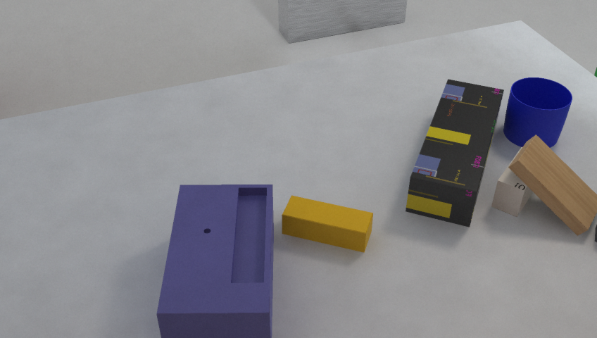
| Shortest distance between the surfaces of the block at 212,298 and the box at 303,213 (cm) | 1 centimeter |
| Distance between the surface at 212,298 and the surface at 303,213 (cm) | 17 centimeters |
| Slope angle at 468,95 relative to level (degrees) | 0 deg |
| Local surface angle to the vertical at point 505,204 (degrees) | 0 deg |
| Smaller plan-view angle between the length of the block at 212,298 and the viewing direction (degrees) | 1 deg |
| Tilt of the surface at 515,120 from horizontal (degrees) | 88 deg |
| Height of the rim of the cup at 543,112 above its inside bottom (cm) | 6 centimeters |
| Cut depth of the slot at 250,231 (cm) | 1 centimeter |
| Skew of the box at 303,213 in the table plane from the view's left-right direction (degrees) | 18 deg |
